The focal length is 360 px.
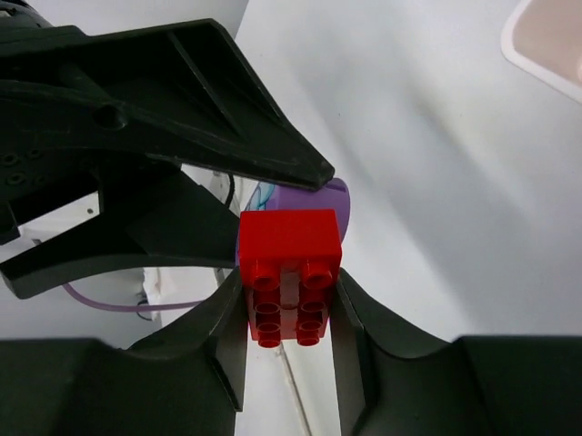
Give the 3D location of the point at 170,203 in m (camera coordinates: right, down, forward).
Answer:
(-0.069, -0.010, 0.194)

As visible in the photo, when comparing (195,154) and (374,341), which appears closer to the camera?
(374,341)

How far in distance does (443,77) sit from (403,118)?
0.138 ft

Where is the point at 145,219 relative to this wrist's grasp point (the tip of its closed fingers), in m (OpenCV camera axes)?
(-0.075, -0.023, 0.034)

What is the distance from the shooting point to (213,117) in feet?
0.442

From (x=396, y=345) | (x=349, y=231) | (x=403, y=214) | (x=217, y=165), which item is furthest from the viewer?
(x=349, y=231)

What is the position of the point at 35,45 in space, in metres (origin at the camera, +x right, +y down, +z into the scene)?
(-0.072, -0.049, 0.098)

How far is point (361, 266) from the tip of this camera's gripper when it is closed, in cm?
18.4

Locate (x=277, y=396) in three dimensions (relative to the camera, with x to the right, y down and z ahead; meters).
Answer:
(-0.024, 0.209, 0.427)

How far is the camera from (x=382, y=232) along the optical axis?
30.3 cm

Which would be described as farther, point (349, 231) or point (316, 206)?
point (349, 231)

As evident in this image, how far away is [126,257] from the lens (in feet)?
0.556

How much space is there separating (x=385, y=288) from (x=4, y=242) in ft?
0.823

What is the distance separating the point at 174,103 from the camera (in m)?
0.131

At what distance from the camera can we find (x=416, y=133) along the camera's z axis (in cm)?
27.6

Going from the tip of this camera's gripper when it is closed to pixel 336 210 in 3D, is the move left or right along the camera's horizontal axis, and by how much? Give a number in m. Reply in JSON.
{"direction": "right", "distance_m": 0.019}

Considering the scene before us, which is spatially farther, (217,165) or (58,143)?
(217,165)

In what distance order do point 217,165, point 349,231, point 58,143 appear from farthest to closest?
point 349,231
point 217,165
point 58,143

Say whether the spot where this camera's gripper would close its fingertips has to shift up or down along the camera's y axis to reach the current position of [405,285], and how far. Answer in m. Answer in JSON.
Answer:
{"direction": "down", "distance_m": 0.028}

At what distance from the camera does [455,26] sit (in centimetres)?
25.0

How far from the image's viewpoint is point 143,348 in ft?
0.220

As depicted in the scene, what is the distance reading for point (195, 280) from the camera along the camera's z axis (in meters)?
0.693

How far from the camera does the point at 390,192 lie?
296mm

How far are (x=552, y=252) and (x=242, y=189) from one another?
1.347 ft

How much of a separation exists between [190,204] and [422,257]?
0.564ft

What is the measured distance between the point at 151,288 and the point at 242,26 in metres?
0.671

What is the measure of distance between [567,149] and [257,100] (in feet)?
0.556
